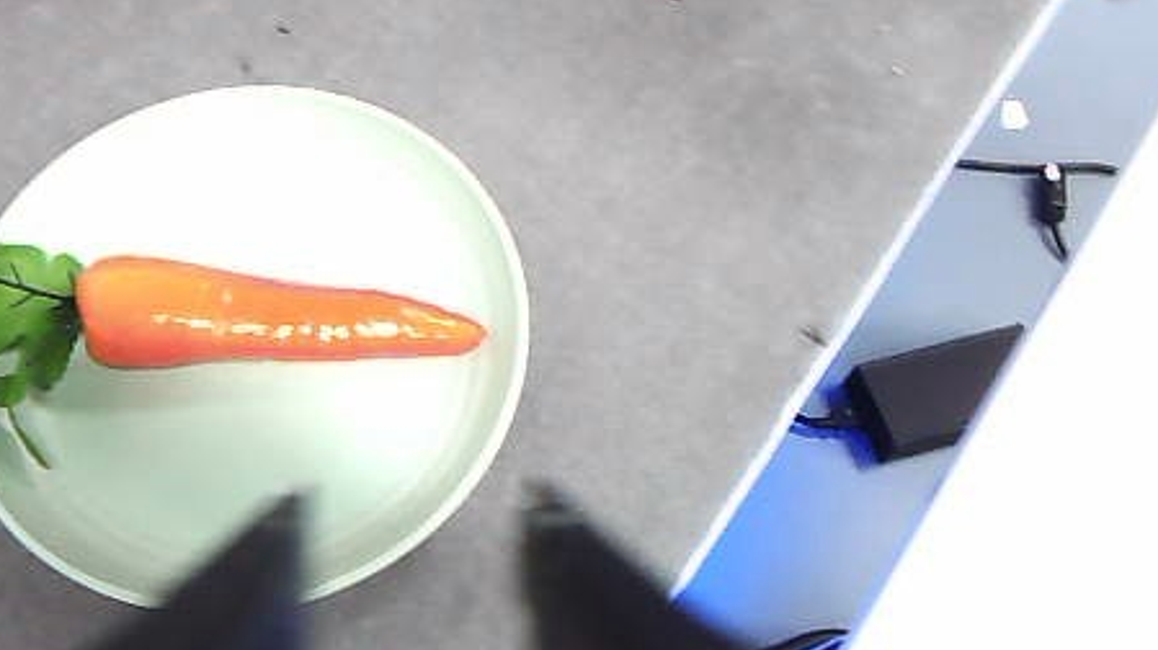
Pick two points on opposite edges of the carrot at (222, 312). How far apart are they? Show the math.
Actual span ≈ 12.4 cm
Edge pixels: (78, 312), (447, 312)
Span in the image = 447 − 78 = 369 px
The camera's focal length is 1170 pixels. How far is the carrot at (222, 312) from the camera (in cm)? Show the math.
Distance from the camera = focal length × actual span ÷ span in the image = 1170 × 12.4 ÷ 369 = 39.3 cm
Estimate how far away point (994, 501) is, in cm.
38.4
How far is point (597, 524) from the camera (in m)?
0.39
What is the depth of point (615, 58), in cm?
47.5
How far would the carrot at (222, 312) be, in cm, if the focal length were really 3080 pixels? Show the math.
Distance from the camera = focal length × actual span ÷ span in the image = 3080 × 12.4 ÷ 369 = 103.5 cm
